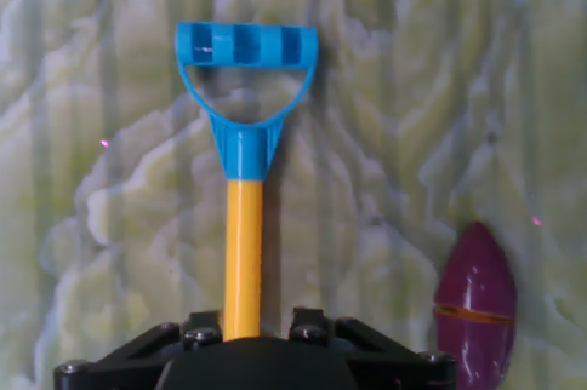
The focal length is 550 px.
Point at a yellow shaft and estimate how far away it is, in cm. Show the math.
Location: (244, 190)
Opposite edges: (225, 260), (259, 261)
Apparent span = √((259 - 225)² + (261 - 260)²) = 34 px
True span ≈ 1.8 cm
Distance = focal length · true span / apparent span = 550 · 1.8 / 34 = 29.1 cm
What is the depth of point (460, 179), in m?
0.31
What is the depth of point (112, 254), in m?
0.31
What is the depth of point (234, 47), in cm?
29.3
